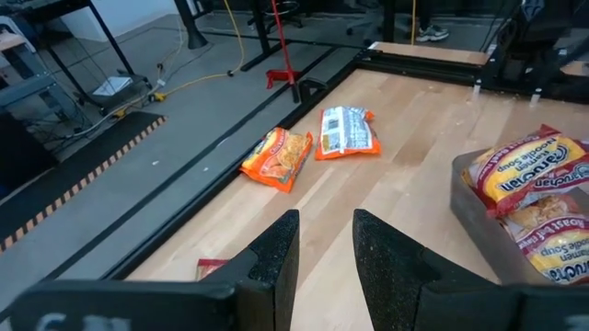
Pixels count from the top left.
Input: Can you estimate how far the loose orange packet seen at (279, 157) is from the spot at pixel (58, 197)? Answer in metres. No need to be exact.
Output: 2.15 metres
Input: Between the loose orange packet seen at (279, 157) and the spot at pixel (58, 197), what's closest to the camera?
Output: The loose orange packet seen at (279, 157)
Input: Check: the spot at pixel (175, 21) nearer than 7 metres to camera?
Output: Yes
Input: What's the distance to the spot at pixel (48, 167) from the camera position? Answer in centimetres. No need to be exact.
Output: 230 centimetres
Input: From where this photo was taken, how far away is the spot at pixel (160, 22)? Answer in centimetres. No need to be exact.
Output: 465 centimetres
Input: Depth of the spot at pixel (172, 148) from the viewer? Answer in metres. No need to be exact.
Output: 2.20 metres
